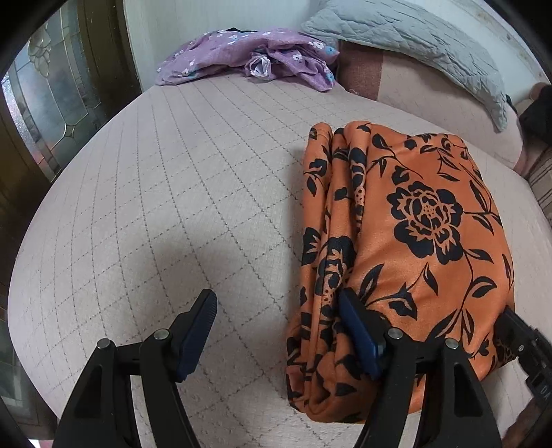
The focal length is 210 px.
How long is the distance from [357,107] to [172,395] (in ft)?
1.522

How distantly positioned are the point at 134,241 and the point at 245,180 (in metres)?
0.125

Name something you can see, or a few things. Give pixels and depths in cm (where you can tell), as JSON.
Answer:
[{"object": "quilted bed", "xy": [173, 172], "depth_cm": 21.3}, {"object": "crumpled purple flowered garment", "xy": [248, 55]}, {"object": "grey quilted pillow", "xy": [414, 38]}]

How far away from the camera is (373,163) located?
0.139m

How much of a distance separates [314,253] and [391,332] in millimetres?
74

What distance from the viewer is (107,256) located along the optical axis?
0.154 m

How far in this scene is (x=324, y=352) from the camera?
0.092 meters

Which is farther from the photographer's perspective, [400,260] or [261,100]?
[261,100]

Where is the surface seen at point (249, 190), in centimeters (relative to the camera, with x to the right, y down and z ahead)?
(-2.5, -4.5, 19.9)

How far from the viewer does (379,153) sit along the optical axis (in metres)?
0.143

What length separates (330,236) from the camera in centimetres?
12.9

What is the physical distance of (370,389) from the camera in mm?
68

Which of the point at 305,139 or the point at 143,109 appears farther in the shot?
the point at 143,109

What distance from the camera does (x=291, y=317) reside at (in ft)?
0.451

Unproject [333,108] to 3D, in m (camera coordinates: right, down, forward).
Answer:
(0.103, -0.230, 0.317)

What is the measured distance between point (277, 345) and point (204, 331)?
0.058 meters

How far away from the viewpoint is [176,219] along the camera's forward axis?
0.179 m

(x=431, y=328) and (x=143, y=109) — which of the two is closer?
(x=431, y=328)
